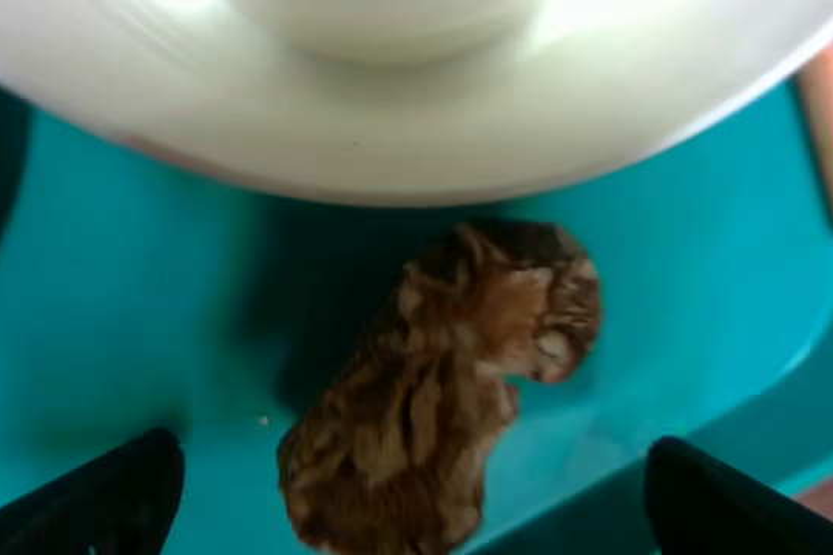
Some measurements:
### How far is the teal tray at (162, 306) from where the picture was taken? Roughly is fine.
95 mm

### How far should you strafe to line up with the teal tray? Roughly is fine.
left: 48 mm

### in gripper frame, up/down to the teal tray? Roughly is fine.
up: 26 mm

